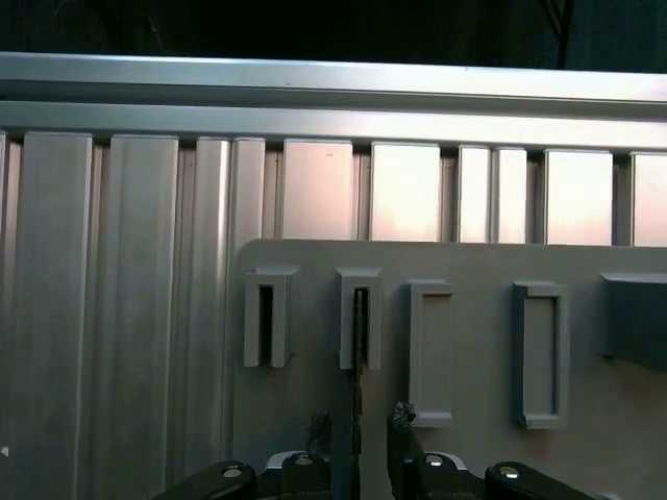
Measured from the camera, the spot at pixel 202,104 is 7.5 inches away.
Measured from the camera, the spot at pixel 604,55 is 41.1 inches away.
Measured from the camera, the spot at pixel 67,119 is 7.3 inches away.
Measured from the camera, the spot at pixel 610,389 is 7.0 inches away.
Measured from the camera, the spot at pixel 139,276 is 7.3 inches away.
